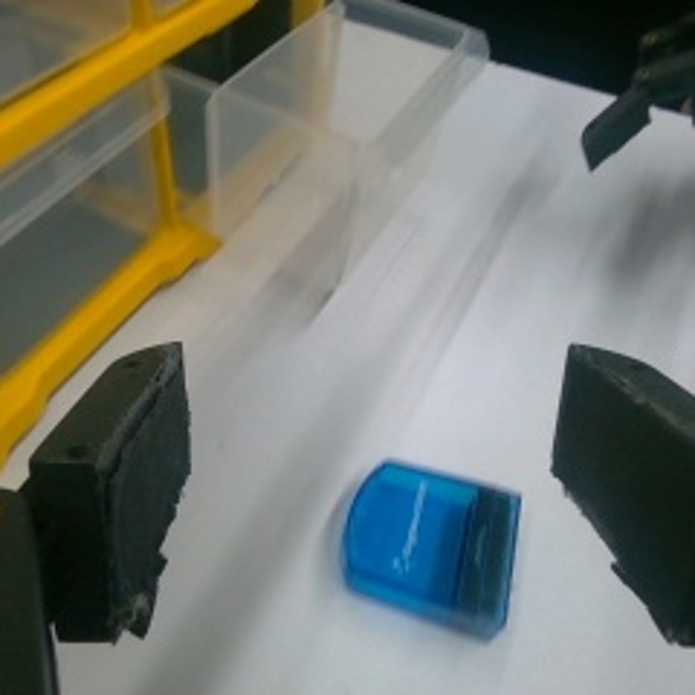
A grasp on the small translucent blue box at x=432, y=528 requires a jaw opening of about 5.9 centimeters.
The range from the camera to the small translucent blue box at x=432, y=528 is 22.7 centimeters.
